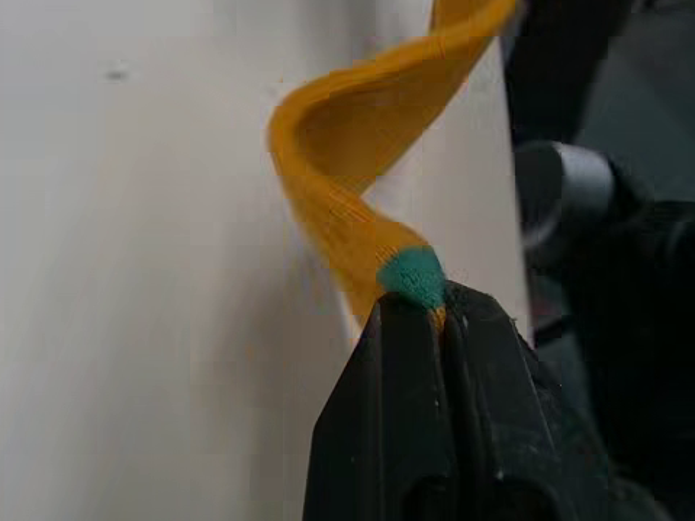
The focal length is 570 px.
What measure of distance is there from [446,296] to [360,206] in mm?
22

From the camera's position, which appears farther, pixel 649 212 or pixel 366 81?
pixel 649 212

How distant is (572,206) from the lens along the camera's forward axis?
0.37 m

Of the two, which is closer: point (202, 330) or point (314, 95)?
point (314, 95)

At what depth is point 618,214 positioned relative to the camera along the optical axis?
37.1 cm

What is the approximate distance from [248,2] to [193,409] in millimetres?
193

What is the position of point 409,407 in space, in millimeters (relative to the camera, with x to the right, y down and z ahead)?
(7, 16, 64)

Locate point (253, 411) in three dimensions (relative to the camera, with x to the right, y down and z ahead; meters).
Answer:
(-0.026, 0.042, 0.163)

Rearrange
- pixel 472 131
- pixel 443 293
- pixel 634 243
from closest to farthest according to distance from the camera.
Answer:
pixel 443 293 → pixel 472 131 → pixel 634 243

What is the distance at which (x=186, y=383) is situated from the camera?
0.544ft

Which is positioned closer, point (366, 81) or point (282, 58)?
point (366, 81)

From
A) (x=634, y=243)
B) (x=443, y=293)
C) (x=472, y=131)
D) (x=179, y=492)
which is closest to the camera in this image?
(x=443, y=293)

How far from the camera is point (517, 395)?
0.213 feet

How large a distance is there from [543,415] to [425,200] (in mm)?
153

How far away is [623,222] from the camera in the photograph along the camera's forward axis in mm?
363

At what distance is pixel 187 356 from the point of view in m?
0.17

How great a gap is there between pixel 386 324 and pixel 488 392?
1.7 centimetres

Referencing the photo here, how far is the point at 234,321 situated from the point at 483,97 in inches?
5.80

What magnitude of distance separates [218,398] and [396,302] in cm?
10.0

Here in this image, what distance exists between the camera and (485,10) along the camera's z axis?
0.11 metres

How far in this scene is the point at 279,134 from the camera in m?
0.10

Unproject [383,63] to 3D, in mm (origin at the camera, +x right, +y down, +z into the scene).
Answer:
(6, -35, 101)

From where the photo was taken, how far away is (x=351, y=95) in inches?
4.01
